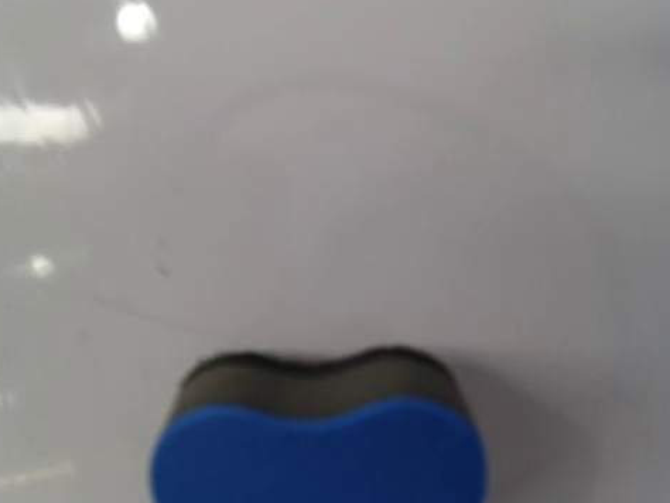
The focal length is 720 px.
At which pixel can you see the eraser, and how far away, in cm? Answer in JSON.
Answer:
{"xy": [320, 469], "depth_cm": 8.4}

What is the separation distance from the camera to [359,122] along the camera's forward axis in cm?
10.1

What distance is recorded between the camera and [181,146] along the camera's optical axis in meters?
0.100

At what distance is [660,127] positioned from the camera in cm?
10.2

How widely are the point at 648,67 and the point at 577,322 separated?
4.0 cm

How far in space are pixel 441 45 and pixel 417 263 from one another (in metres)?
0.032

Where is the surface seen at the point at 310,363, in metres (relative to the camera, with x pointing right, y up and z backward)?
(-0.004, -0.016, -0.105)

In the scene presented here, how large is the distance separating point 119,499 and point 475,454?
5.6 centimetres

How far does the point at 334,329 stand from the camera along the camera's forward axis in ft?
0.344

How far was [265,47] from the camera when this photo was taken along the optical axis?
9.9cm

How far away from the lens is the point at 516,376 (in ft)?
0.354

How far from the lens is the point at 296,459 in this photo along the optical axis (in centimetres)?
8.4

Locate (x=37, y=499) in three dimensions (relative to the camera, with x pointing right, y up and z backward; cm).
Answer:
(-4.7, -4.0, -10.6)

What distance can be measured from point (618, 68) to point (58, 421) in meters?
0.100

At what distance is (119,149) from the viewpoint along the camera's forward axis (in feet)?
0.328
